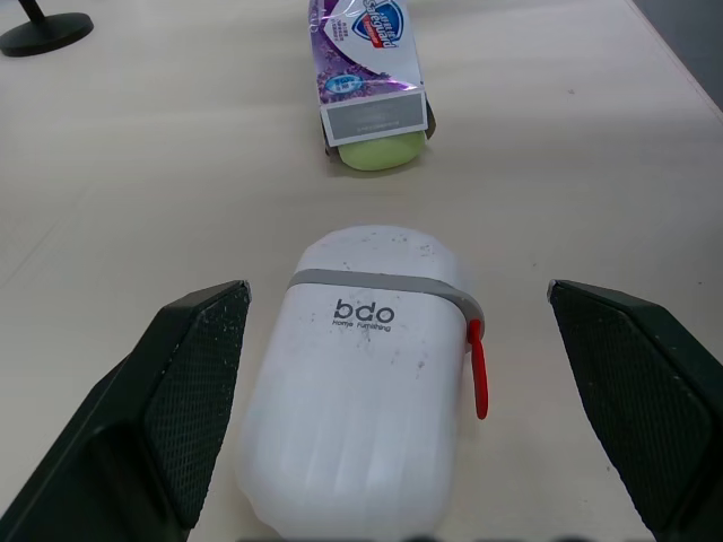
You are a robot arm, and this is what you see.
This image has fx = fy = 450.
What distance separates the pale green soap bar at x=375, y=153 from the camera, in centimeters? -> 25.1
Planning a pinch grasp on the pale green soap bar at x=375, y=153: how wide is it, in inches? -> 0.7
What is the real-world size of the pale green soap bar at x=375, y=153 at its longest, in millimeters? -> 47
